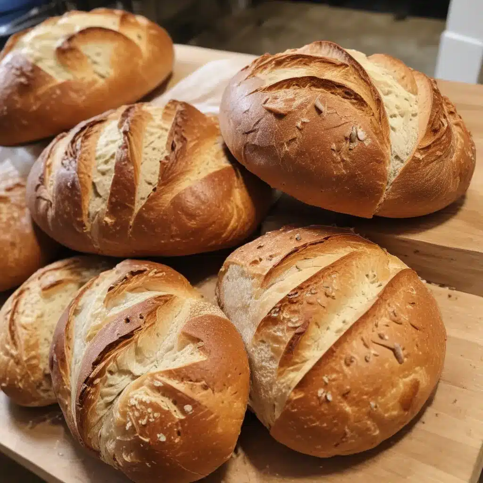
Now determine: the spot at column 412, row 258 or the spot at column 218, row 411, which is farther from the camera? Return JSON.
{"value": "spot at column 412, row 258"}

Compute the depth of the round bread loaf at column 347, row 132 in camera coordinates. In metres, please. Return JSON.
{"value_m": 0.624}

Determine whether the spot at column 210, row 413 is positioned at a distance of less than 0.3 metres from the camera. Return JSON.
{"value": false}

What is the distance between the camera and the spot at column 470, row 370 (metres)? Return JSON.
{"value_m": 0.634}

